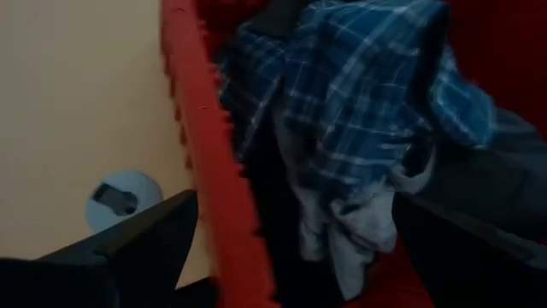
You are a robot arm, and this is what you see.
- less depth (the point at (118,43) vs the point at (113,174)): The point at (113,174)
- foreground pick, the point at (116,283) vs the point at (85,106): The point at (116,283)
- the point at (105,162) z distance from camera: 34 cm
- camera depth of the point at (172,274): 9 cm
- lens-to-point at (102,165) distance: 33 cm
